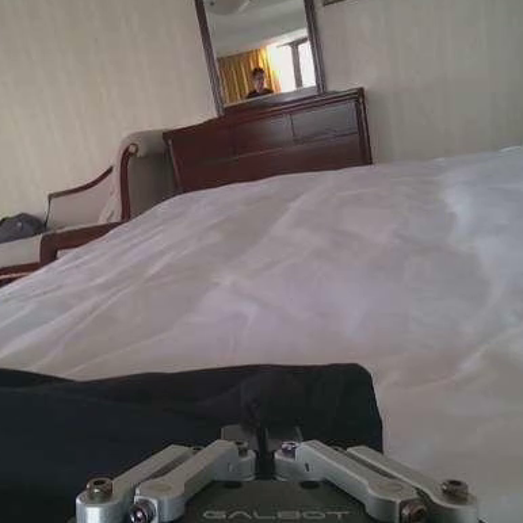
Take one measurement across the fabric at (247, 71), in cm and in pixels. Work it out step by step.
True span: about 22.4 cm
Endpoints: (243, 53), (251, 90)
Apparent span = sqrt((251 - 243)^2 + (90 - 53)^2) = 38 px
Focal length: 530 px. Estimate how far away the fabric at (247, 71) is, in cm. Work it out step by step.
Distance from the camera = focal length * true span / apparent span = 530 * 22.4 / 38 = 312.4 cm
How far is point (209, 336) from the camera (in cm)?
48.1
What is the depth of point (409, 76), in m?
3.100
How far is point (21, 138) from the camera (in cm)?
390.0
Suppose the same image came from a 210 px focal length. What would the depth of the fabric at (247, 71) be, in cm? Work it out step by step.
Distance from the camera = focal length * true span / apparent span = 210 * 22.4 / 38 = 123.8 cm
